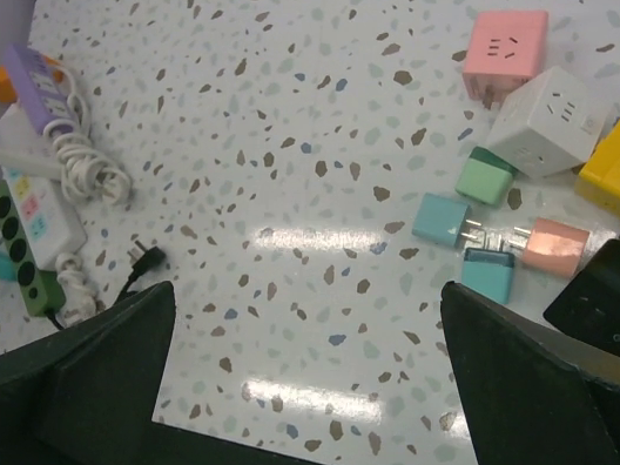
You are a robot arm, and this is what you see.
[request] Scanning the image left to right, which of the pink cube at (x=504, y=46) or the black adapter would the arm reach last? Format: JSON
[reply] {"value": "the black adapter"}
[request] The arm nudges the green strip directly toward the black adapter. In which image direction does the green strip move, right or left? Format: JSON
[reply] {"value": "right"}
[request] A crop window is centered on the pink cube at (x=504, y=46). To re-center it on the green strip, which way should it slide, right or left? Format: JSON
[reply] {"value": "left"}
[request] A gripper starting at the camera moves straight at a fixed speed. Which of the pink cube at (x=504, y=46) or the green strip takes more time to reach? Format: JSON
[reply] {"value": "the green strip"}
